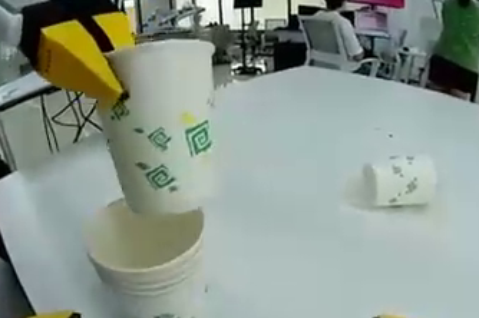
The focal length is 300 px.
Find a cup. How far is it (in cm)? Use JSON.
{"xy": [162, 128], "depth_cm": 13.4}
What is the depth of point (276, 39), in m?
4.526
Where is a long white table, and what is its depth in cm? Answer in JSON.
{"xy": [452, 278], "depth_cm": 22.1}
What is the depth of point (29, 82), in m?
0.528
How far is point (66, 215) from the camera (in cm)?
35.6
